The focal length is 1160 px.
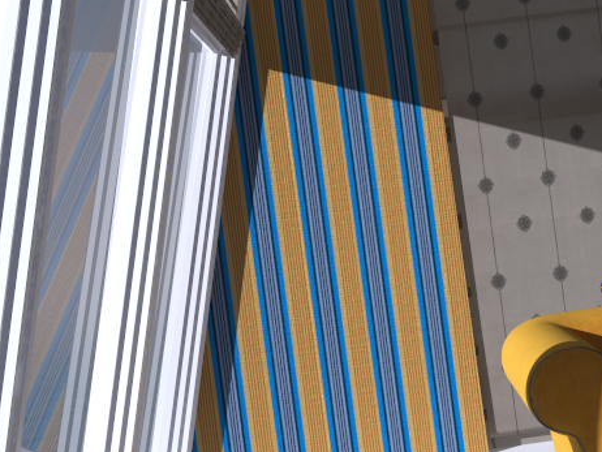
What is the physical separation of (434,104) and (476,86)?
0.23 meters

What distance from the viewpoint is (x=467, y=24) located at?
5617 mm

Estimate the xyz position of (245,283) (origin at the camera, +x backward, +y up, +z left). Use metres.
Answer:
(-5.66, -0.28, 0.26)

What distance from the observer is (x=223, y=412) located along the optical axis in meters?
5.66

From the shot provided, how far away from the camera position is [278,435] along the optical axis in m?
5.65

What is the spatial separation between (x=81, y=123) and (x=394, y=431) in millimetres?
19806

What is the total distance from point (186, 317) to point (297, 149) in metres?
0.96

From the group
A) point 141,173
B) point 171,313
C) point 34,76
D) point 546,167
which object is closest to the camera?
point 34,76

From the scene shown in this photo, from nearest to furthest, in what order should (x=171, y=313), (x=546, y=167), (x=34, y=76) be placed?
1. (x=34, y=76)
2. (x=546, y=167)
3. (x=171, y=313)

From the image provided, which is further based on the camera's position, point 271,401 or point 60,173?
point 60,173

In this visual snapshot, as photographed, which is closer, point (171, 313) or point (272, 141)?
point (272, 141)

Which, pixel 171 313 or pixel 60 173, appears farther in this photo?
pixel 60 173

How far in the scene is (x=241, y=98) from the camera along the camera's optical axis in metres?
5.65

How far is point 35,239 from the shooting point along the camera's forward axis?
2.68 meters

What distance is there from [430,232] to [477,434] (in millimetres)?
1012

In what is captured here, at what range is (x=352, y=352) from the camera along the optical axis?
562 cm

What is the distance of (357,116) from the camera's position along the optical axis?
562 centimetres

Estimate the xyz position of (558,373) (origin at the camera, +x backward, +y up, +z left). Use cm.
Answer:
(-349, -45, -79)

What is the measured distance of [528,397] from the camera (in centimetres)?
352

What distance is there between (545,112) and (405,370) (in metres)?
1.44

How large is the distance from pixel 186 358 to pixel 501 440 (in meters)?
1.60

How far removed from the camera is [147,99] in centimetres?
413

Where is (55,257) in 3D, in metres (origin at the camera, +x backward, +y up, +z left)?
(-24.19, -0.63, 4.95)
